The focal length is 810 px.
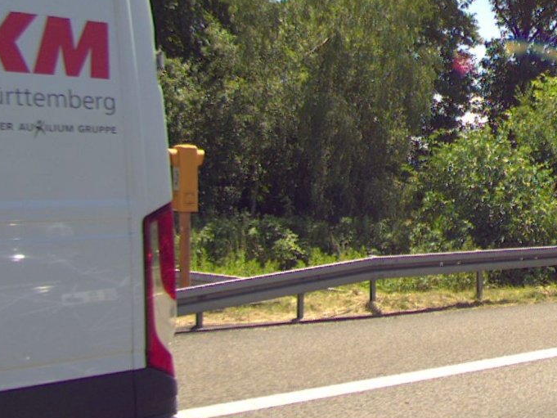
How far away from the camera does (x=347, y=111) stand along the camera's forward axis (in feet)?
88.6

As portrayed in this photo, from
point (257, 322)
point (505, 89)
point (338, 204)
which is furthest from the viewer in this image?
point (505, 89)

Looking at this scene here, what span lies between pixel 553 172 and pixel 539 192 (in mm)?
1970

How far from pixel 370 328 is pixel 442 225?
693 centimetres

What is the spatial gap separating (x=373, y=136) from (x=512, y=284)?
16782 mm

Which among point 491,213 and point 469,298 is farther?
point 491,213

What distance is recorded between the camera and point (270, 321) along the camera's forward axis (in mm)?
10130

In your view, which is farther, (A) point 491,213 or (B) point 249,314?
(A) point 491,213

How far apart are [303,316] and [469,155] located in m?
7.26

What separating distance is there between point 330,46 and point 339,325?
67.9 ft

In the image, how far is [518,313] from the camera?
10308 mm

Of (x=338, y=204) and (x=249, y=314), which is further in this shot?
(x=338, y=204)

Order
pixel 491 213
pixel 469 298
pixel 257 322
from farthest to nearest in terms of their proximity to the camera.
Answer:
1. pixel 491 213
2. pixel 469 298
3. pixel 257 322

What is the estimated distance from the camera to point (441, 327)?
934 centimetres

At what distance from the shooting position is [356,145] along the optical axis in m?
27.9

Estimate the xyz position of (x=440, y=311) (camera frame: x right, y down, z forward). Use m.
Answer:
(2.17, 1.33, 10.76)

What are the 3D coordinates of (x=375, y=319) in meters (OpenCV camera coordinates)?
(1.22, 1.35, 10.23)

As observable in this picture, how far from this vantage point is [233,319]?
10.4m

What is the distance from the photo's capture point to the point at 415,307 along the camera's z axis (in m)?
11.1

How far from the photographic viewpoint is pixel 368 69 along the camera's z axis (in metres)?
30.2

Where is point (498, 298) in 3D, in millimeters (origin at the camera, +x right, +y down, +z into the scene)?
(3283, 1290, 11805)

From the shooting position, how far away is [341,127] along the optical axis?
27912 mm

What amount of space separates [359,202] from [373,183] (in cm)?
429
